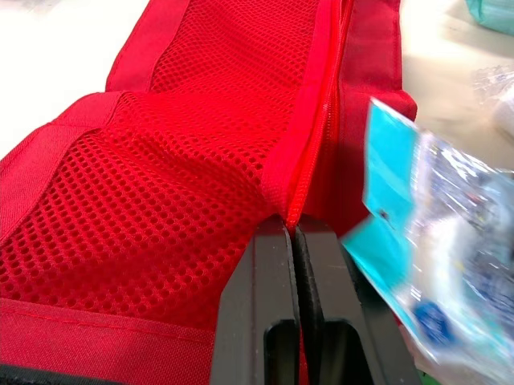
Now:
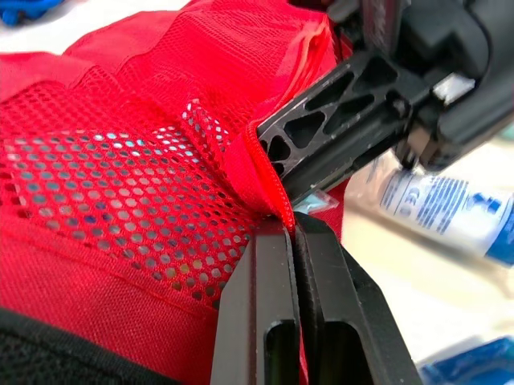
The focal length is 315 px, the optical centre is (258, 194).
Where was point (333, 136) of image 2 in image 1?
moved
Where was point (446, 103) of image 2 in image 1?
out of view
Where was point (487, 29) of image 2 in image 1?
out of view
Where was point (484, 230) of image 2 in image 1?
out of view
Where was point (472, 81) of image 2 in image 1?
out of view
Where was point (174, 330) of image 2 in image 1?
on the gripper
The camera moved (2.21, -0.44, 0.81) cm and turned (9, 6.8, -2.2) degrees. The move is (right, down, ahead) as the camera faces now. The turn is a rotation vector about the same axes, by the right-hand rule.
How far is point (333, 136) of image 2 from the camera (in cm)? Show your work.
Same point in image 1: it moved, so can't triangulate
Depth ~ 9.1 cm
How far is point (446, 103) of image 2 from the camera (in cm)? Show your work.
Same point in image 1: out of view, so can't triangulate
Depth ~ 8.4 cm
